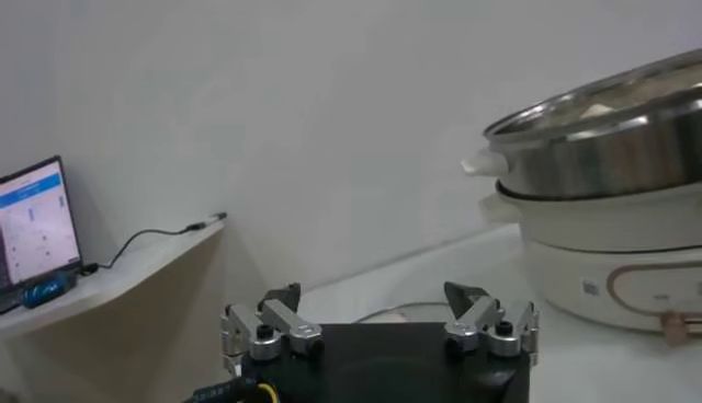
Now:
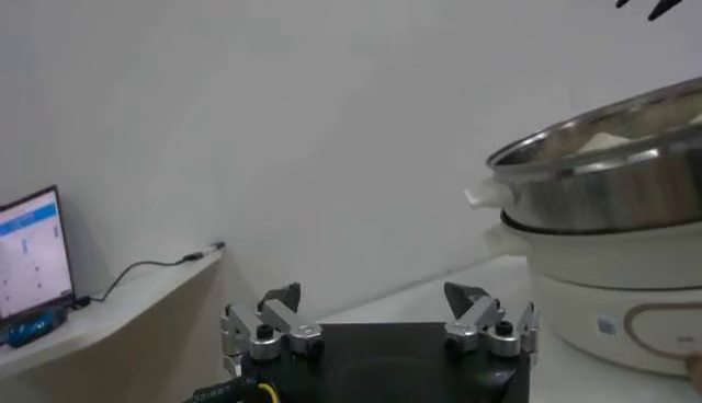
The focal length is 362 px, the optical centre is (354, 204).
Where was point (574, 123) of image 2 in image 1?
[571, 95]
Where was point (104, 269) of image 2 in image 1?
[110, 237]
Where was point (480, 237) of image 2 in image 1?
[476, 206]
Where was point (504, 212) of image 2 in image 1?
[498, 182]
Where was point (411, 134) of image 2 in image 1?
[411, 106]
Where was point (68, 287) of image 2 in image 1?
[75, 255]
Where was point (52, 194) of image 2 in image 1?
[55, 164]
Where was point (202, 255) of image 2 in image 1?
[204, 225]
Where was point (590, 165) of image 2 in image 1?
[582, 133]
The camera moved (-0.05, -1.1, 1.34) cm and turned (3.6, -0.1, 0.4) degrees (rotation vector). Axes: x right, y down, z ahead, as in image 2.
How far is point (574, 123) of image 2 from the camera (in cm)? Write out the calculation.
In image 1: (571, 95)
Lens distortion: small
Corrected for the turn = (571, 95) rotated by (-3.6, 0.1, -0.4) degrees = (568, 118)
Shift in x = 568 - 574 = -6 px, too small to triangulate
Depth by eye ≈ 50.4 cm
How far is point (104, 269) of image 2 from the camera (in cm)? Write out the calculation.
In image 1: (110, 237)
Lens distortion: small
Corrected for the turn = (110, 237) rotated by (-3.6, 0.1, -0.4) degrees = (109, 262)
Shift in y = 262 - 269 = -7 px, too small to triangulate
Depth by eye ≈ 77.8 cm
